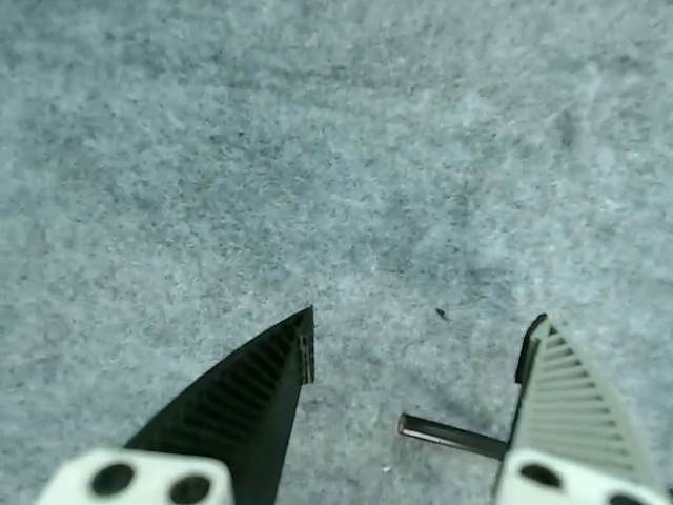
Seen from the camera, of point <226, 412> and point <23, 360> the further one is point <23, 360>.
Between point <124, 15> and point <567, 394>, the more distant from the lens is point <124, 15>.
The distance from the camera to point <549, 341> is 10.5 cm.
Point <257, 374> is more remote from the camera than point <200, 483> by 3.2 cm.
